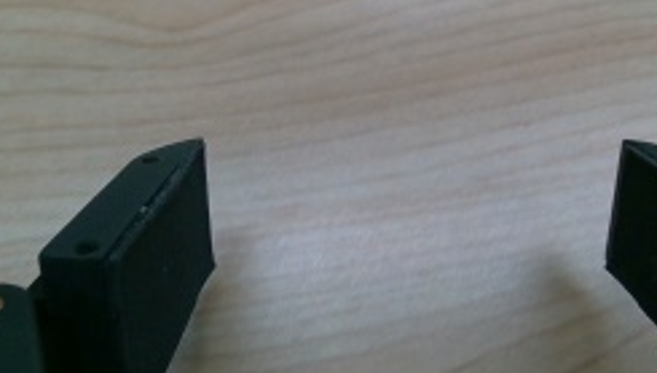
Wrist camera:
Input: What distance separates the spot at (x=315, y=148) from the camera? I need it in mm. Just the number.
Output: 122
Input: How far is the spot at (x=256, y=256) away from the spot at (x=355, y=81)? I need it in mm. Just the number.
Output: 45
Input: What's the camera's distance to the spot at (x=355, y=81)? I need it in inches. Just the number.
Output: 5.1
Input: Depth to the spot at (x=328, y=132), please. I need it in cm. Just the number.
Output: 12.3
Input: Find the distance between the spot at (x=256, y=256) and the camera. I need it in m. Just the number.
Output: 0.113
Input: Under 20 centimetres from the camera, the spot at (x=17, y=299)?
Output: yes
